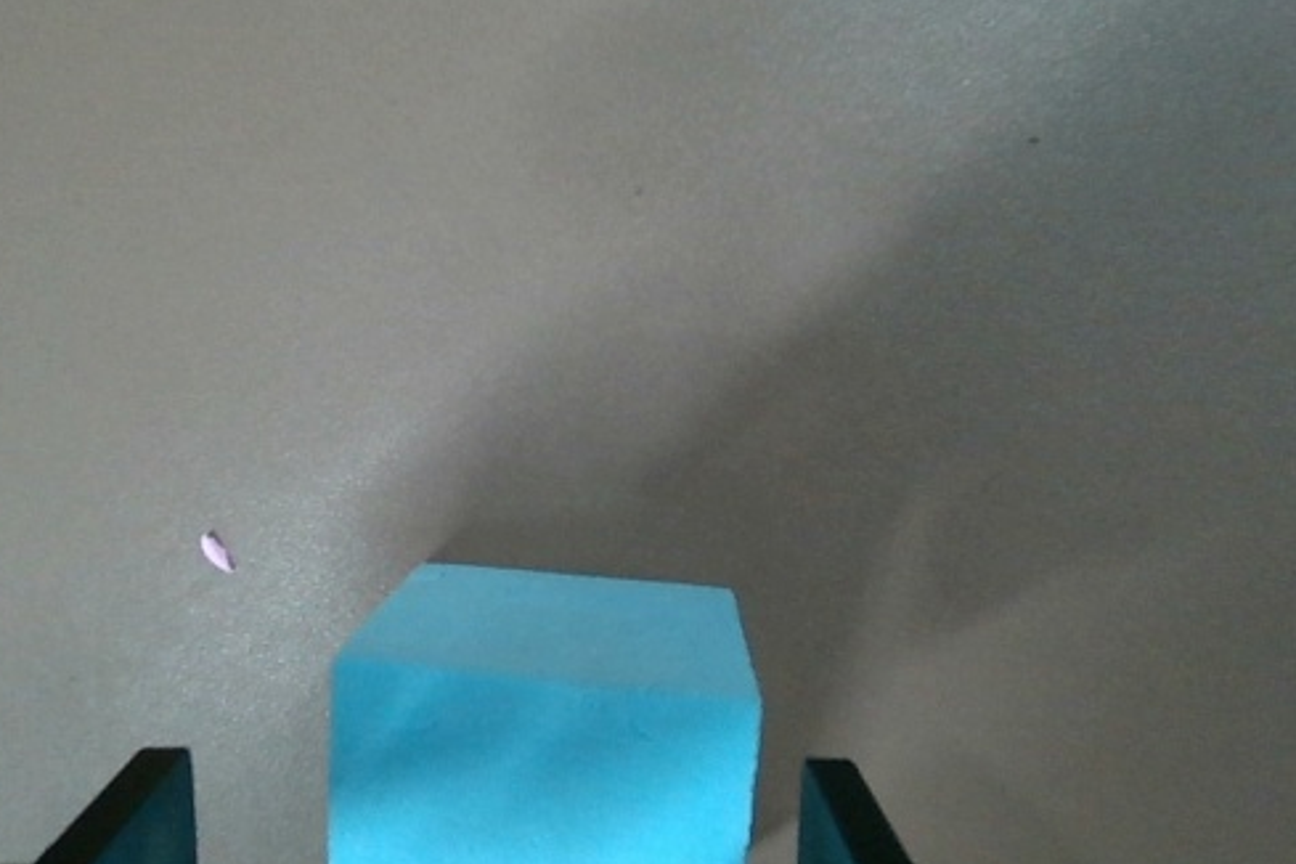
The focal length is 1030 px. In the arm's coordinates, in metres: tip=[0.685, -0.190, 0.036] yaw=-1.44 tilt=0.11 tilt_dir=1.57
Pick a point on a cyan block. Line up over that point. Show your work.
Cyan block: at (536, 796)
Going straight down, the gripper lands at: (497, 810)
Gap right in the picture ~ 0.009 m
Gap up in the picture ~ 0.011 m
Picture right, in the arm's axes = (cos(yaw), sin(yaw)) = (cos(-1.44), sin(-1.44)) = (0.130, -0.991)
Picture up, in the arm's axes = (-sin(yaw), cos(yaw)) = (0.991, 0.130)
Move = gap right * picture right + gap up * picture up = 0.009 * (0.130, -0.991) + 0.011 * (0.991, 0.130) = (0.012, -0.007) m
New position = tip + move = (0.685, -0.190) + (0.012, -0.007) = (0.697, -0.197) m
Distance to move = sqrt(0.012**2 + (-0.007)**2) = 0.014 m
Lined up before moving (within 0.02 m)? 0.014 < 0.02, so yes
